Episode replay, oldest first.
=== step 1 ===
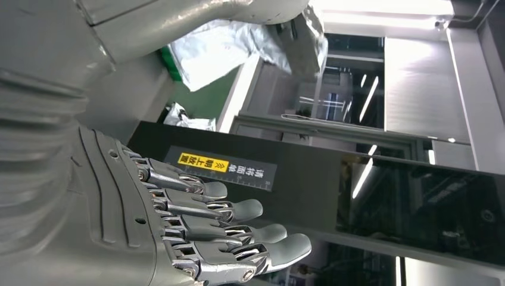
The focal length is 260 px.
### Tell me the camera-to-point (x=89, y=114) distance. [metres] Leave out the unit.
0.399

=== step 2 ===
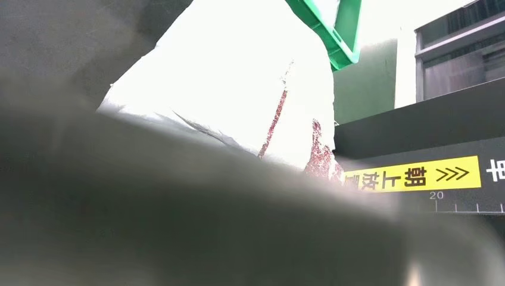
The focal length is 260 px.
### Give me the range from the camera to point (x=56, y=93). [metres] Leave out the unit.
0.197

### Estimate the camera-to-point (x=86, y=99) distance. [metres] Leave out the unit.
0.210

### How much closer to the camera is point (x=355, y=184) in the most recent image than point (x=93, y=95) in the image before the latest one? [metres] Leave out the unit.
0.196

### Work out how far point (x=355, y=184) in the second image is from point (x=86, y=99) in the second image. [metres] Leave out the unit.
0.230

